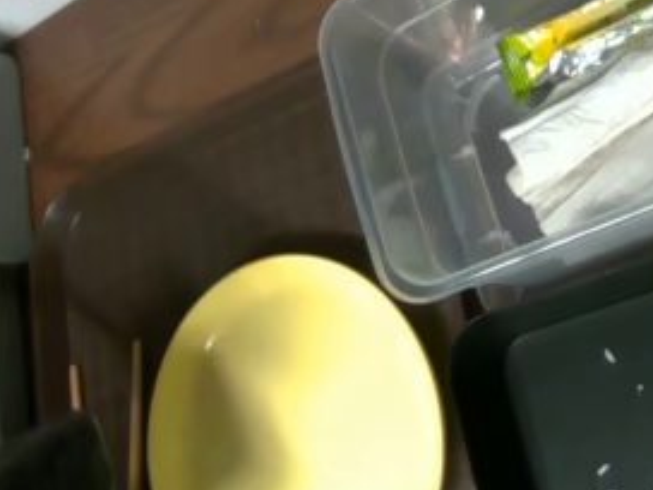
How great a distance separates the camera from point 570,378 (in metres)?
0.35

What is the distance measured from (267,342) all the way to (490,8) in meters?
0.22

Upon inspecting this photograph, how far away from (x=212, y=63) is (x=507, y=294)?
0.826ft

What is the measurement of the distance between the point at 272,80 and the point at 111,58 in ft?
0.48

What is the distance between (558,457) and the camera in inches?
13.69

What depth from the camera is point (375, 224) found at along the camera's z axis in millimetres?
292

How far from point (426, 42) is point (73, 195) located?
29.5 cm

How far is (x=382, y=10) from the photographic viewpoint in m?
0.33

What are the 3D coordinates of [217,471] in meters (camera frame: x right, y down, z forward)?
(-0.057, 0.125, 0.458)

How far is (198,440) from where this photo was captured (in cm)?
46.9

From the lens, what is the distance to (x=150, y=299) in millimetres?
507

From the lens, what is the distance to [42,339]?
55.6cm

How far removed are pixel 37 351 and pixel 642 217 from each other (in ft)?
1.37

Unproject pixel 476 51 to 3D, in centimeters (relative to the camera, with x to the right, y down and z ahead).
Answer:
(7.5, -9.7, 38.0)

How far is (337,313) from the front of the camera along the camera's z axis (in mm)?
422

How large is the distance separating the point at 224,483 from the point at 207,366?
2.57 inches

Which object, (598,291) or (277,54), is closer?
(598,291)

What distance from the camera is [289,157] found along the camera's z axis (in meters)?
0.46

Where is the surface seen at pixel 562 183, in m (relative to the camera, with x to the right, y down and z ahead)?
(0.106, -0.027, 0.338)

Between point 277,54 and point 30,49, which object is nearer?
point 277,54

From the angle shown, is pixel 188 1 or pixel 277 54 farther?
pixel 188 1

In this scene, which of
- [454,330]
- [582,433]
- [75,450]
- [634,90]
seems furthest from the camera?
[454,330]

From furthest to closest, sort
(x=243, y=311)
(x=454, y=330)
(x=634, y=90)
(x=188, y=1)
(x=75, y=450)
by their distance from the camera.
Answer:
(x=188, y=1)
(x=243, y=311)
(x=454, y=330)
(x=634, y=90)
(x=75, y=450)
